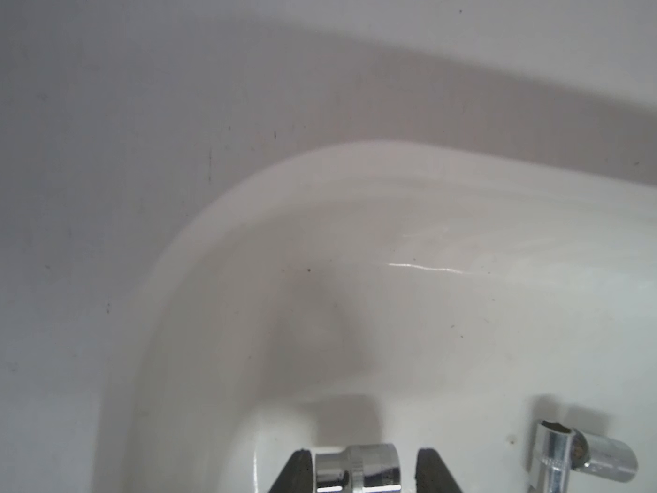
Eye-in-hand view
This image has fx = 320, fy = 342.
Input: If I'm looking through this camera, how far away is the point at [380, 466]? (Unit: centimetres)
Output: 11.3 centimetres
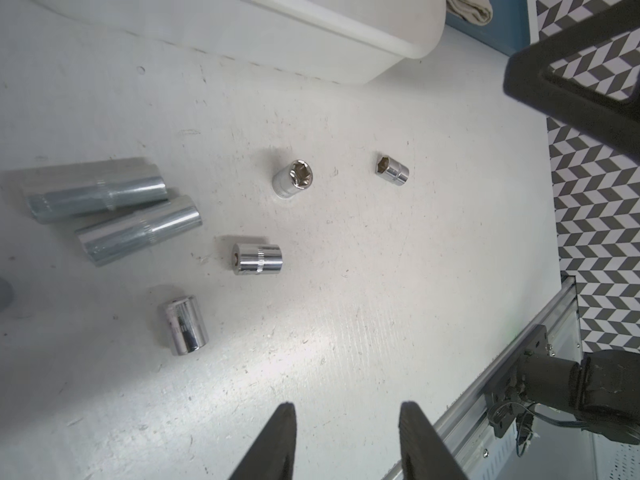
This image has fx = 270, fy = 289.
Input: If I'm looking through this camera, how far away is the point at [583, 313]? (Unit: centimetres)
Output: 54.2 centimetres
